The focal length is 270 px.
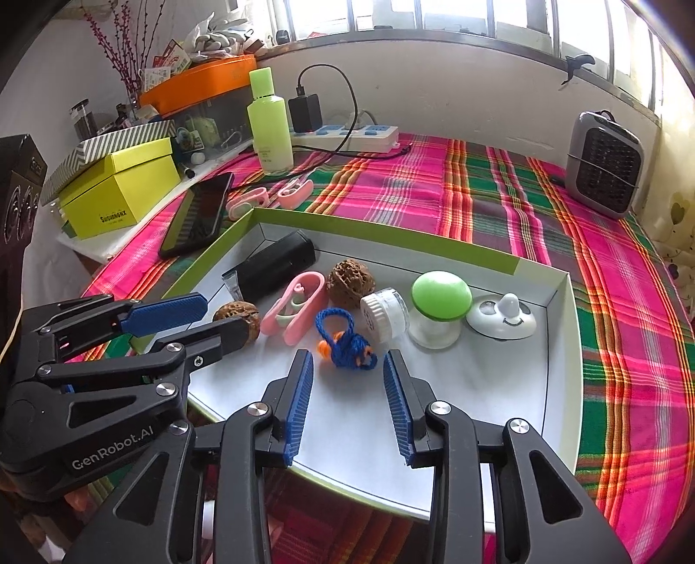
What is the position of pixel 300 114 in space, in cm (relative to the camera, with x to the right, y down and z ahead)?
(-7.5, -29.5, 37.0)

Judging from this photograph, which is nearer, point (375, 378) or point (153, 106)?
point (375, 378)

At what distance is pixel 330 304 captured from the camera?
6.64 inches

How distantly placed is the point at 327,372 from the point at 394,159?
308mm

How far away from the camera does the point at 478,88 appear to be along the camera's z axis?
1.165ft

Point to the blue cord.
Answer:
[348, 343]

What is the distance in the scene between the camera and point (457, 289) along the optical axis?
13.2 centimetres

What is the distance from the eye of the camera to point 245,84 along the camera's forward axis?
41.3 cm

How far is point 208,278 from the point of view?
18.1 centimetres

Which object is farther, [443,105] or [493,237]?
[443,105]

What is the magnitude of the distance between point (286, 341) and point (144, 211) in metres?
0.391

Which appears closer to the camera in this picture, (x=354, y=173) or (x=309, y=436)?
(x=309, y=436)

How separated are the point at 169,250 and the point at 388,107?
1.600 feet

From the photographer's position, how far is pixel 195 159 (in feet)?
1.503

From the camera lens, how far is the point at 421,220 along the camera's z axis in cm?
22.8

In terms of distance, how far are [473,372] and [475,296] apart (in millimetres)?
56

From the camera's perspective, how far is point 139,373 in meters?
0.072

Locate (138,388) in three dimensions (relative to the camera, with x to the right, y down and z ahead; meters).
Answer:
(-0.068, 0.032, 0.064)
